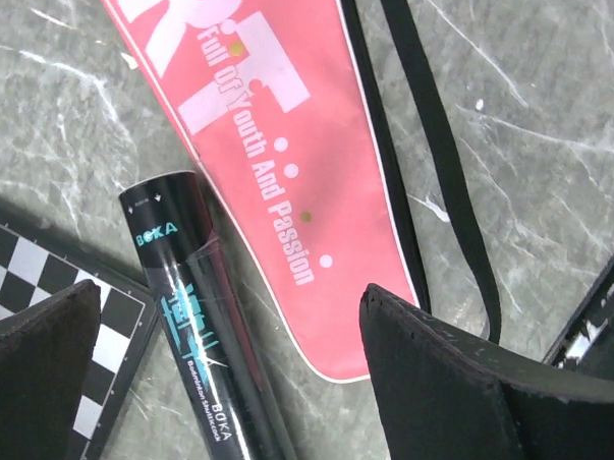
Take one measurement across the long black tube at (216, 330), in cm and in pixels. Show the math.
Physical size ≈ 5.9 cm
Edges: (171, 347), (244, 321)
Apparent size = sqrt((244 - 171)^2 + (347 - 321)^2) = 77 px
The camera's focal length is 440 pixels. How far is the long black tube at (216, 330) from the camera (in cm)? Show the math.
Depth = focal length * physical size / apparent size = 440 * 5.9 / 77 = 33.7 cm
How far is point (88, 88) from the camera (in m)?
0.41
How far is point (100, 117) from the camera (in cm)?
41.2
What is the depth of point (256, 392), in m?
0.34
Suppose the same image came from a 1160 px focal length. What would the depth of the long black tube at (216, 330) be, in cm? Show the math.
Depth = focal length * physical size / apparent size = 1160 * 5.9 / 77 = 88.9 cm
